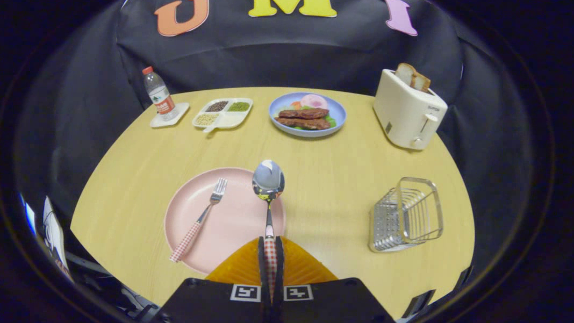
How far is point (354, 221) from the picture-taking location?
10.50 inches

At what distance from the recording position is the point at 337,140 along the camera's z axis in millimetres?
402

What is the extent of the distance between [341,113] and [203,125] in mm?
378

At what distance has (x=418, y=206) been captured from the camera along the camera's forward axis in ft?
0.871

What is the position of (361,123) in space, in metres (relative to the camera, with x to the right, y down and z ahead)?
(0.214, -0.125, 0.452)

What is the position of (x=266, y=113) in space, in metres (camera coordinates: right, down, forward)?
(-0.057, -0.160, 0.481)

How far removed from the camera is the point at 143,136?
0.423 m

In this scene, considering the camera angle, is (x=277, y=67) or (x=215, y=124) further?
(x=277, y=67)

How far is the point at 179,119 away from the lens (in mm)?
473

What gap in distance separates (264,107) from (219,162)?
0.257 meters

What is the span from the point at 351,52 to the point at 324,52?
0.393ft

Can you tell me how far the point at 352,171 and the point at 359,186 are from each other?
0.041 metres

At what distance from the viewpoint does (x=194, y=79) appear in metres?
0.657

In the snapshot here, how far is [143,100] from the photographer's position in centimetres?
68.3

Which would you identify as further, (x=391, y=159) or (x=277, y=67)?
(x=277, y=67)

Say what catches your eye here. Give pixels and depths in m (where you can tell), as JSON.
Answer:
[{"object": "toaster", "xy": [408, 108], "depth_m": 0.295}, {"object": "pink plate", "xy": [228, 231], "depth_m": 0.246}, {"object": "fork", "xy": [196, 226], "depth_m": 0.235}, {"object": "wire cutlery holder", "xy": [405, 215]}]

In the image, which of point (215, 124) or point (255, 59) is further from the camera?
point (255, 59)

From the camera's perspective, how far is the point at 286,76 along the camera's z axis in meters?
0.667
